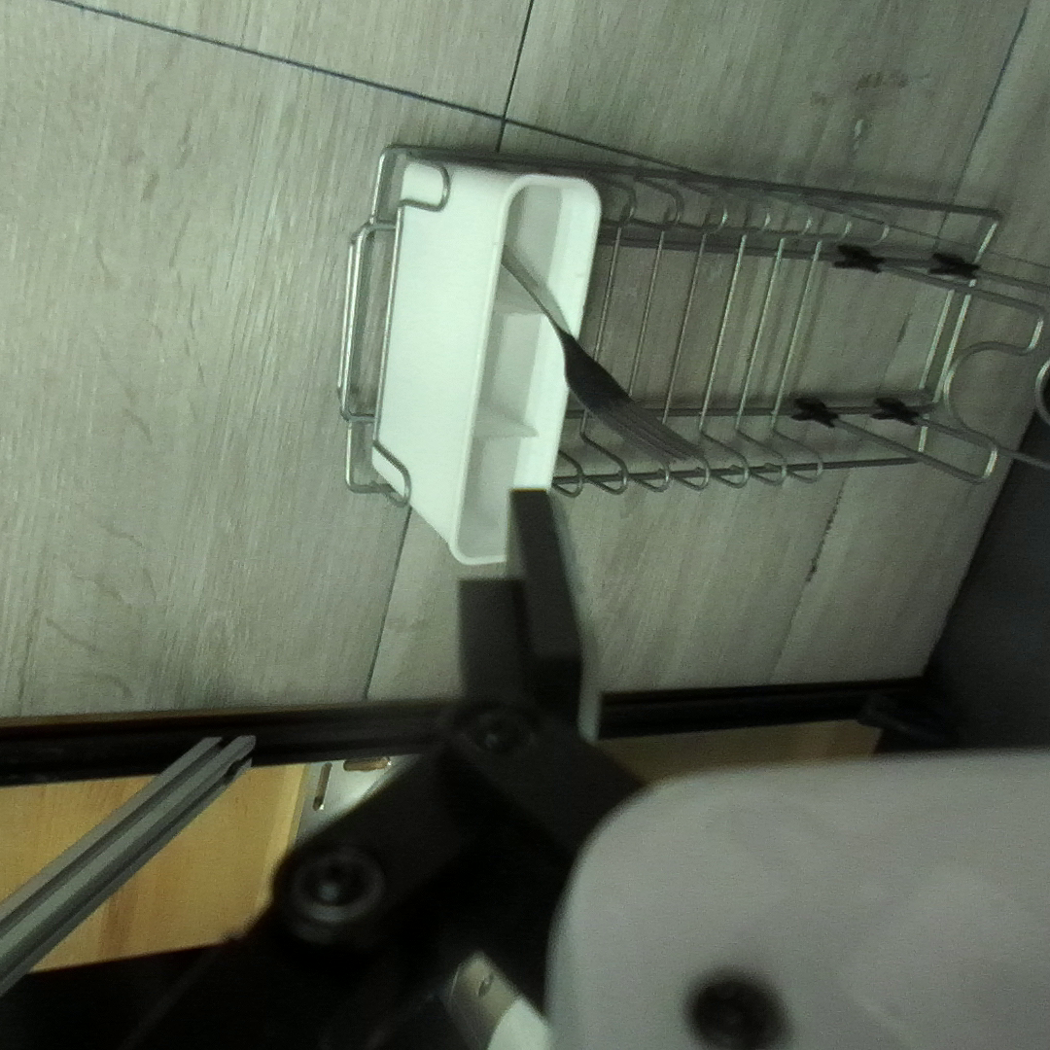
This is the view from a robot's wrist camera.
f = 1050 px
Input: Please determine how far apart the white plastic holder seen at x=445, y=369 and the grey fork seen at x=622, y=401 are. In centimeters, please.
Output: The white plastic holder and the grey fork sit about 7.2cm from each other.
Input: So how long's the white plastic holder? In centimeters, please.
Output: In real life, the white plastic holder is about 15.2cm long.
